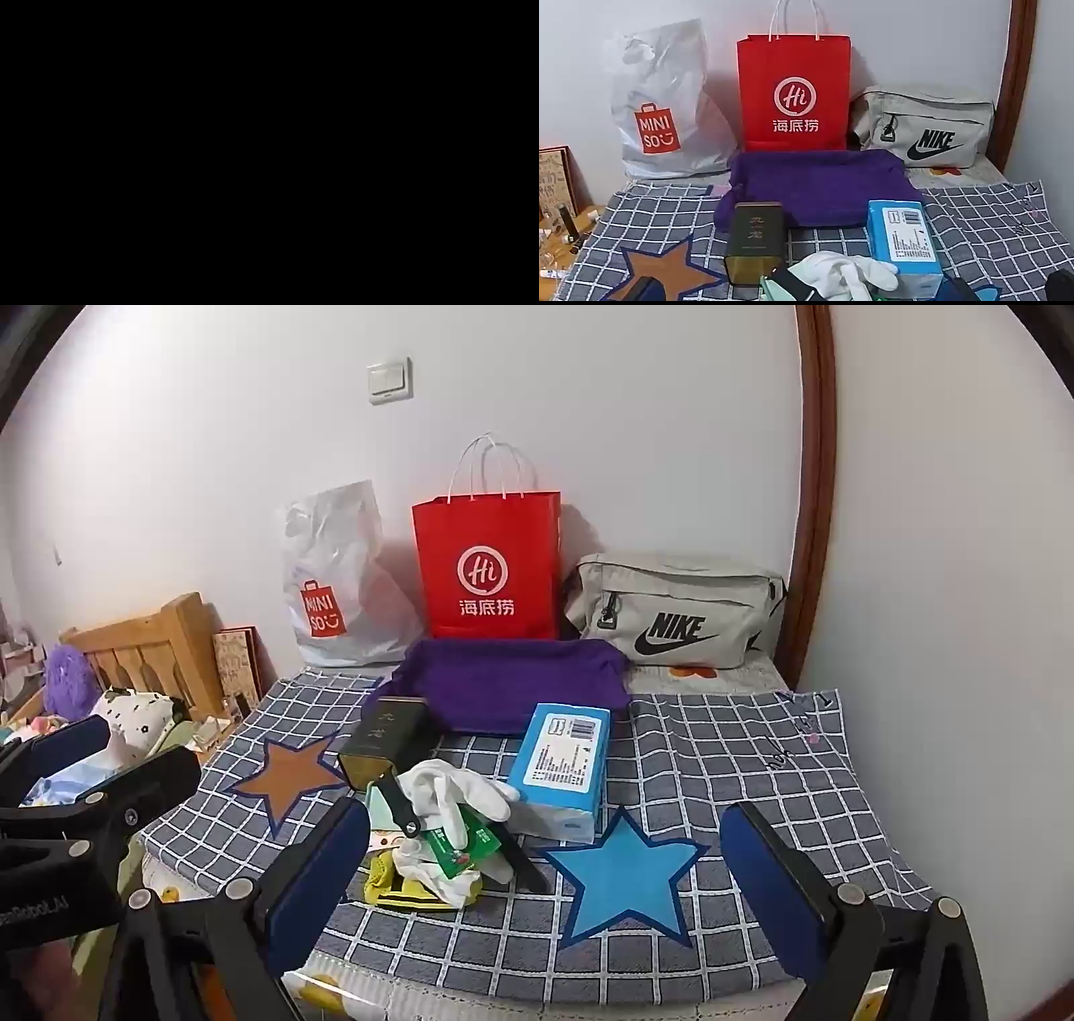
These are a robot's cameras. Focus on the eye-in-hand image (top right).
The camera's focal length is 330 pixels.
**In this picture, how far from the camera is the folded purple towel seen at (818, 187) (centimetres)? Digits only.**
64.2

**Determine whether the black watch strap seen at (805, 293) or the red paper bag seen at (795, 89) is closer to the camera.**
black watch strap

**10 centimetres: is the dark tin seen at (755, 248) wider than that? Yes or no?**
No.

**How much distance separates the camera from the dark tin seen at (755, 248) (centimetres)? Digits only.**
41.5

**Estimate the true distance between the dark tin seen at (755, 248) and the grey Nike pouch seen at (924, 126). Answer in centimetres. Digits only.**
47.5

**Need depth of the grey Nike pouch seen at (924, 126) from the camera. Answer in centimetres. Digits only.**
67.9

